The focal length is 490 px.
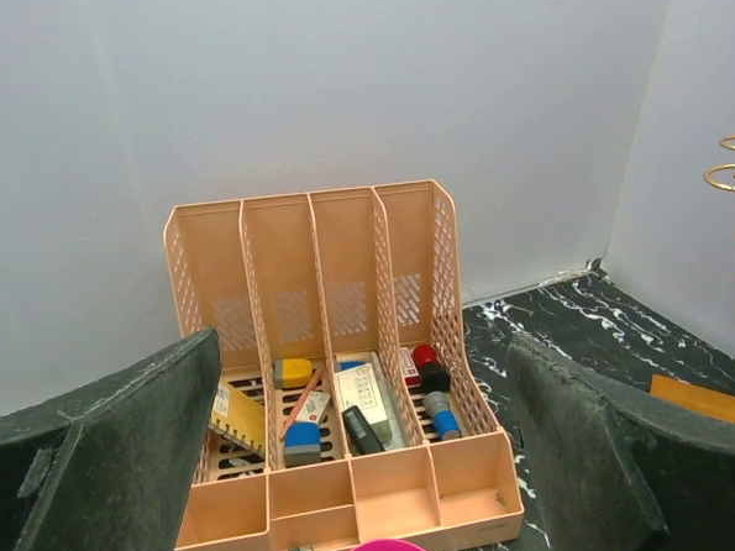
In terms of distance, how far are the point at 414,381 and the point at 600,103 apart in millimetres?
556

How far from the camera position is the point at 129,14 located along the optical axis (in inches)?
20.76

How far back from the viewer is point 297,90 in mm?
628

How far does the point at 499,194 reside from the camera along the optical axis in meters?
0.819

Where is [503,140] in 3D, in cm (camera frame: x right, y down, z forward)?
(21.6, -21.5, 77.3)

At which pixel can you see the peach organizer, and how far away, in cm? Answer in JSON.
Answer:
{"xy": [352, 479], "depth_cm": 45.8}

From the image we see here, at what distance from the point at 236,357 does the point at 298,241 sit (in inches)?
7.95

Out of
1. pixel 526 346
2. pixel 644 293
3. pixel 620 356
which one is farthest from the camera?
pixel 644 293

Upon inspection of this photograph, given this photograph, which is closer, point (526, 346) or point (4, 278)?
point (526, 346)

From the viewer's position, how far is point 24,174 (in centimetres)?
55.1

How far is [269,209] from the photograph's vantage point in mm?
596

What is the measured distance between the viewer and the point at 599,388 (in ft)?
0.312

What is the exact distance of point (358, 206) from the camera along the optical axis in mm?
613

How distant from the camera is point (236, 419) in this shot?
1.856 ft

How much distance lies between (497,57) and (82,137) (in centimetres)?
56.3

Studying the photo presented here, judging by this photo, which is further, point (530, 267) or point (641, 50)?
point (530, 267)

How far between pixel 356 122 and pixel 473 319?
1.225 ft

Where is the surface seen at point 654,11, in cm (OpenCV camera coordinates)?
(44.8, -41.2, 75.6)
